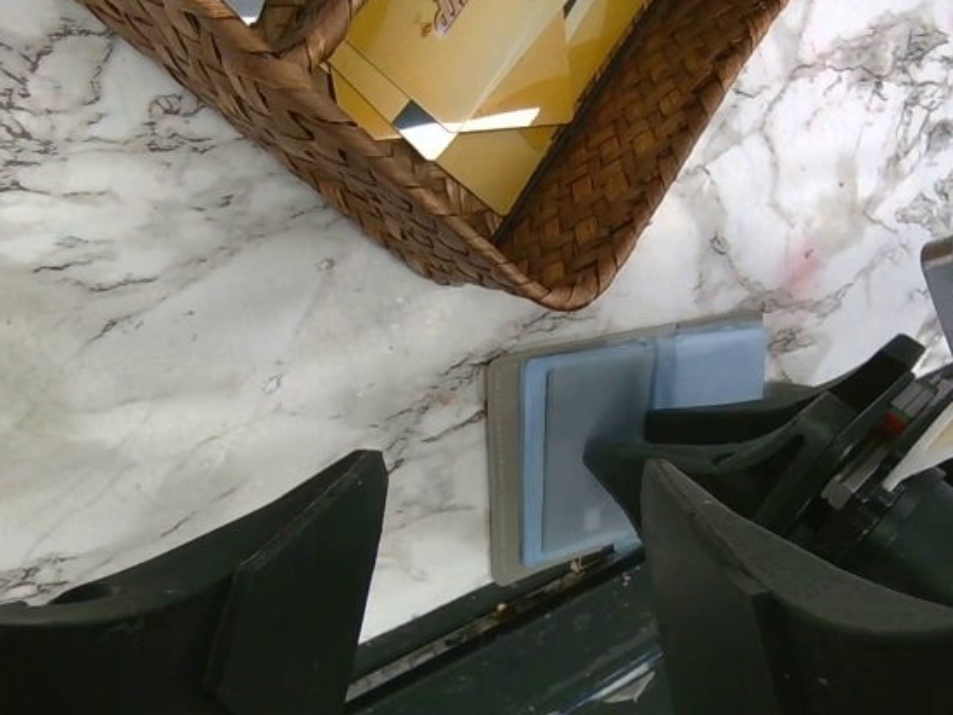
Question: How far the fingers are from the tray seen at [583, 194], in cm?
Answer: 11.6

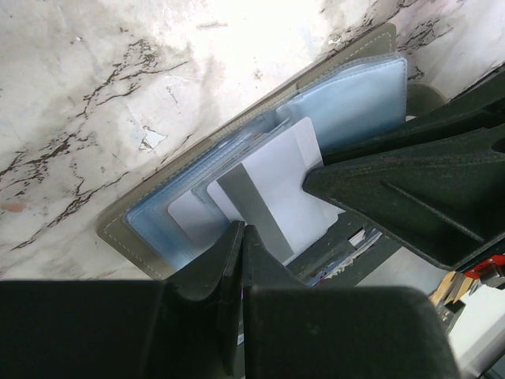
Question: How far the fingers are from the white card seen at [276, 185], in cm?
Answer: 2.8

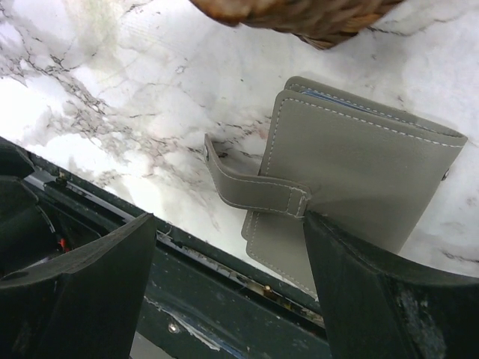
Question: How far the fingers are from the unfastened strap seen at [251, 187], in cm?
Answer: 2.0

